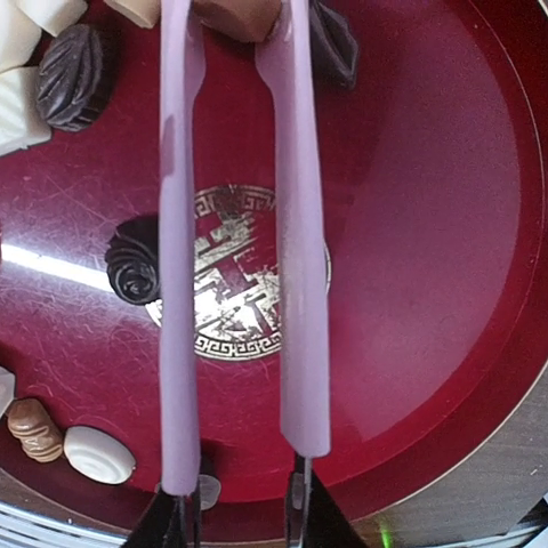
1. The chocolate near (77, 77) relative to the end effector axis, up/down, as seen from the wrist camera? Answer in cm. Leave out the unit. Count up as positive.
10.0
2. Tool tip moves 10cm along its heading. Still short of the red tray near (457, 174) afterwards? Answer yes or no.
no
3. how much do we shift the wrist sideways to center the fingers on the chocolate near (77, 77)
Answer in cm. Leave out the unit. Positive means right.
-4.8
4. Estimate how far the red tray sits to the left or right of the gripper tips. Answer in cm. Leave out the unit. Positive means right.
8.3
